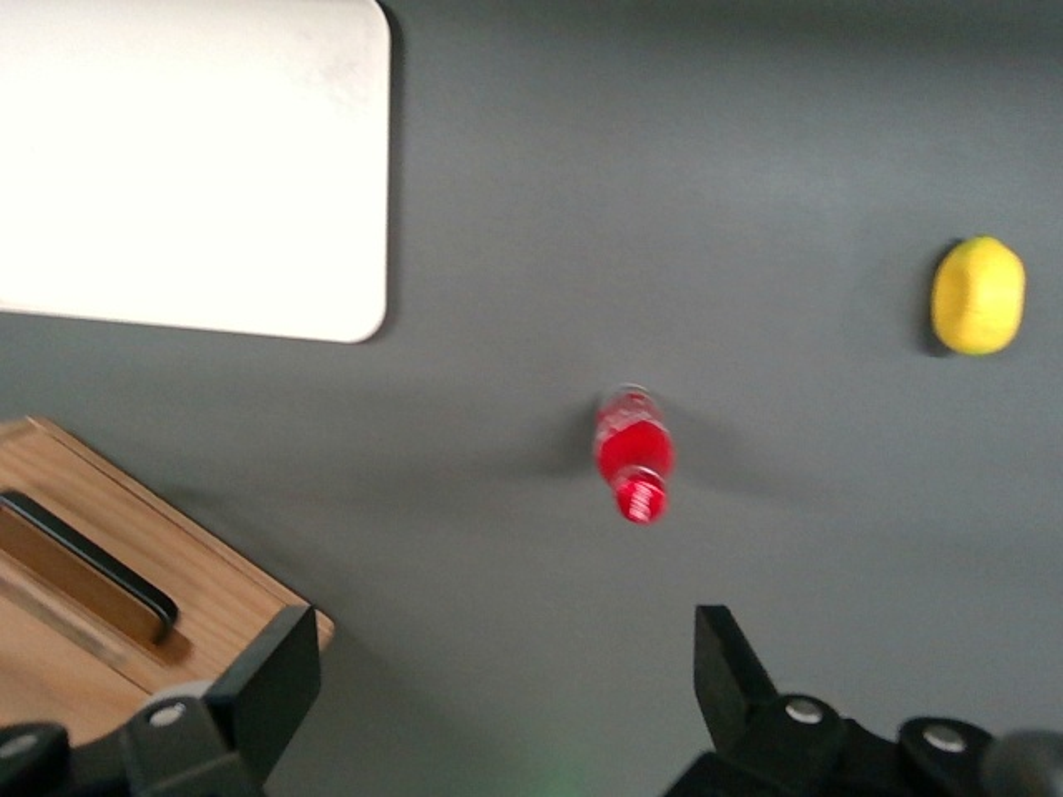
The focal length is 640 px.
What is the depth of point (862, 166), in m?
0.476
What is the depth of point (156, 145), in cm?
51.6
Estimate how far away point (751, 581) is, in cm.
56.7
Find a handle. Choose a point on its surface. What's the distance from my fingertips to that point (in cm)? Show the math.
Where the fingertips would meet: at (499, 619), depth ≈ 15.5 cm
Handle: at (42, 543), depth ≈ 48.5 cm
Ahead = object depth - fingertip depth = 48.5 - 15.5 = 33.0 cm
Right of the fingertips ≈ -37.1 cm
Down from the fingertips ≈ 5.8 cm
Distance = √(ahead² + right² + down²) = √(33.0² + (-37.1)² + 5.8²) = 50.0 cm
